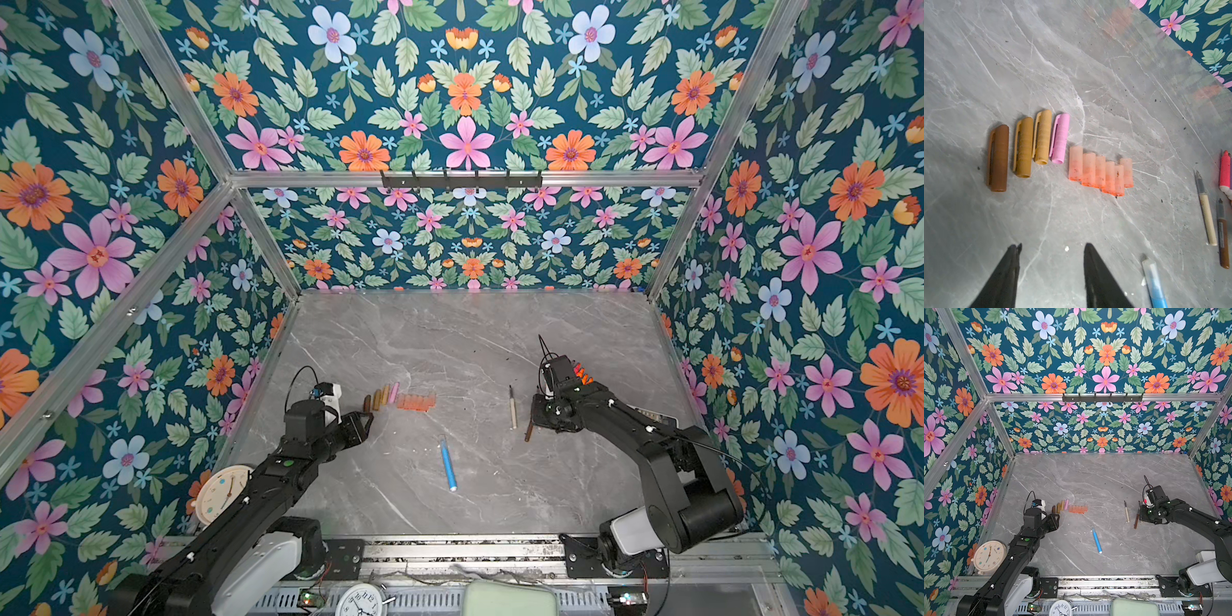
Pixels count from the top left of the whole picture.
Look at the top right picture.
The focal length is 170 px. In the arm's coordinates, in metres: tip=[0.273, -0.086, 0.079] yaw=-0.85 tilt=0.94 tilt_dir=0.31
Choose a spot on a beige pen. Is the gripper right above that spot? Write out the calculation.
Beige pen: at (1206, 212)
Where the gripper would land: (1017, 242)
Offset right in the picture ≈ 0.342 m
Offset up in the picture ≈ 0.032 m
Picture right, in the arm's axes = (cos(yaw), sin(yaw)) = (cos(-0.85), sin(-0.85)) = (0.660, -0.751)
Picture up, in the arm's axes = (-sin(yaw), cos(yaw)) = (0.751, 0.660)
Move = offset right · picture right + offset up · picture up = 0.342 · (0.660, -0.751) + 0.032 · (0.751, 0.660) = (0.250, -0.236) m
Target = tip + move = (0.273, -0.086) + (0.250, -0.236) = (0.523, -0.322) m
Distance to move = √(0.250² + (-0.236)²) = 0.344 m
Lined up (within 0.02 m)? 0.344 ≥ 0.02, so no
